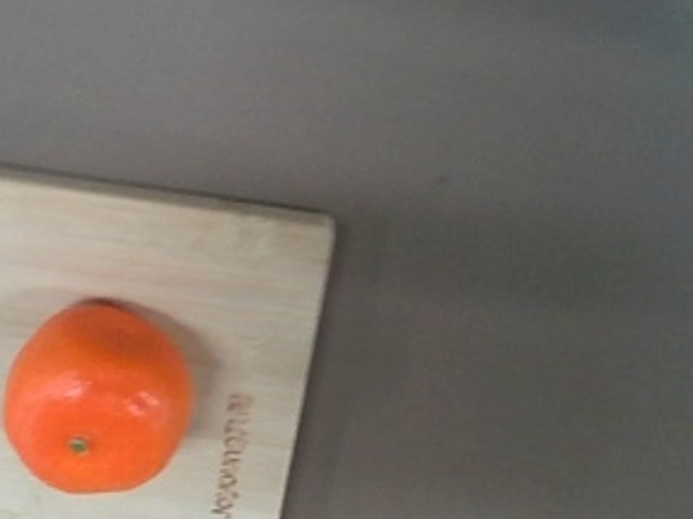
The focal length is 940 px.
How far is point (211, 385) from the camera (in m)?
0.41
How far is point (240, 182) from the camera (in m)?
0.38
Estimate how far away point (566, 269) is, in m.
0.40
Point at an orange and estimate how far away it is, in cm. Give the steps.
Location: (97, 397)
Opposite edges: (45, 480), (151, 322)
Apparent size = √((151 - 45)² + (480 - 322)²) = 190 px
True size ≈ 7.5 cm
Depth = focal length × true size / apparent size = 940 × 7.5 / 190 = 37.1 cm
